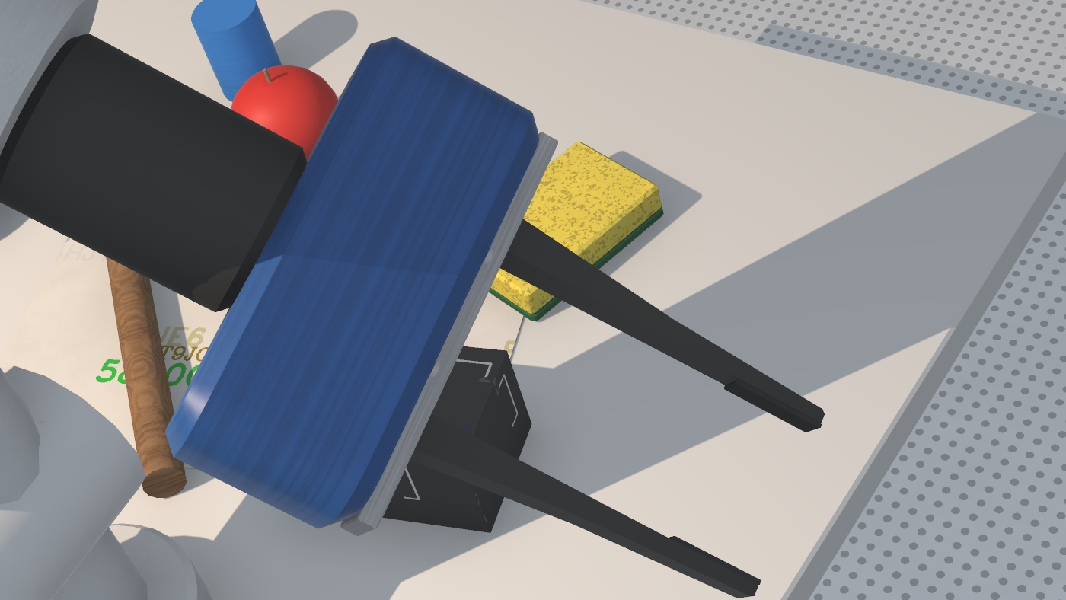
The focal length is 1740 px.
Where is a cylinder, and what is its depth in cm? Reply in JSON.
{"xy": [234, 41], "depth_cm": 118.2}
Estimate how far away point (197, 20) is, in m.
1.19
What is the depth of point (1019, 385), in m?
1.89
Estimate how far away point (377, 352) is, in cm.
43.7
